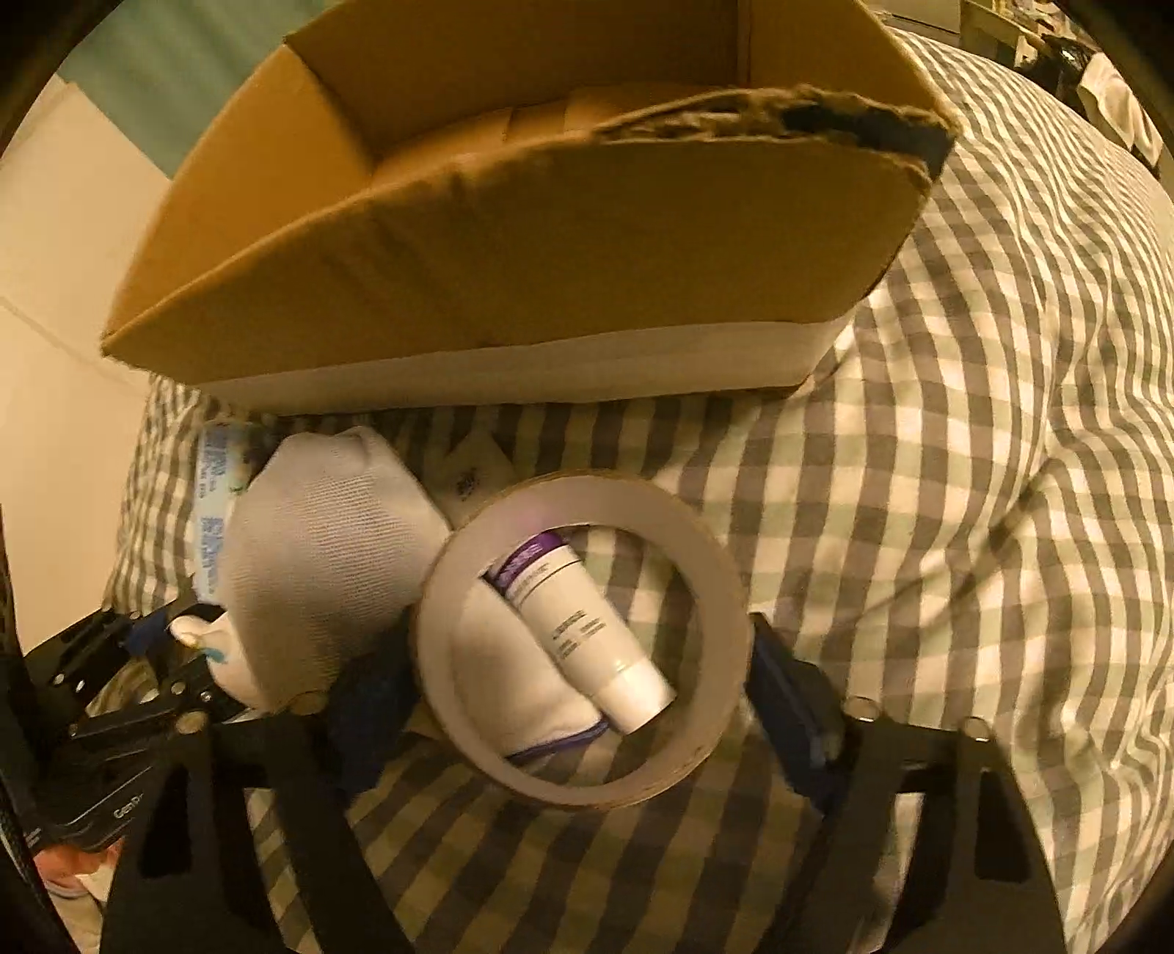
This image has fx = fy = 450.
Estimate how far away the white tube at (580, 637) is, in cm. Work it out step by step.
Actual size: about 2.2 cm
Edges: (553, 659), (616, 610)
Size in the image = sqrt((616 - 553)^2 + (659 - 610)^2) = 80 px
Distance = focal length * actual size / size in the image = 450 * 2.2 / 80 = 12.4 cm
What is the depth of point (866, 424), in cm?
11.0
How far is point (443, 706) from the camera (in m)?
0.091
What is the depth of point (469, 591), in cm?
10.8
